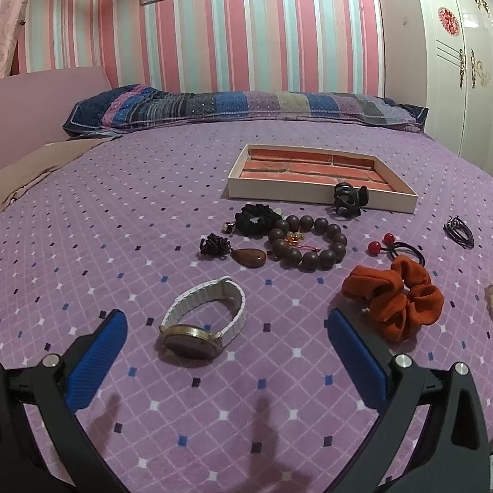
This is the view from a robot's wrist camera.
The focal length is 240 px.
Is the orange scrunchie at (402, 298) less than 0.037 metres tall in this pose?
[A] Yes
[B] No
B
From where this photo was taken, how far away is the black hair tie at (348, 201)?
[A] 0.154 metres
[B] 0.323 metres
B
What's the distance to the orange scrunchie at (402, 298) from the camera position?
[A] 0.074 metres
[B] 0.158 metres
B
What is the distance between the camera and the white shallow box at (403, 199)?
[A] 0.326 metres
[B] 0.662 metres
A
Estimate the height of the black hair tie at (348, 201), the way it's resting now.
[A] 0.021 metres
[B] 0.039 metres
B
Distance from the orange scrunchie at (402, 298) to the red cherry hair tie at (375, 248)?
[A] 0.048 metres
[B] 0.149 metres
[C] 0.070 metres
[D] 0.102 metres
D
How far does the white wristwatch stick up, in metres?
0.026 metres
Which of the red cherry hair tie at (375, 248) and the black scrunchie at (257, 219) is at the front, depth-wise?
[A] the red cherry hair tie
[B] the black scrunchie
A
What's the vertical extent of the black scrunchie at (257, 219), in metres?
0.018 metres
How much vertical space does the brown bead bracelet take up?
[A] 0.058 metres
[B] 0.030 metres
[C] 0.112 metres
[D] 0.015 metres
D
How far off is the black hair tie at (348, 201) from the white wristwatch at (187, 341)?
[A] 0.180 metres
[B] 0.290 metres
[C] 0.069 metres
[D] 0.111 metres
B
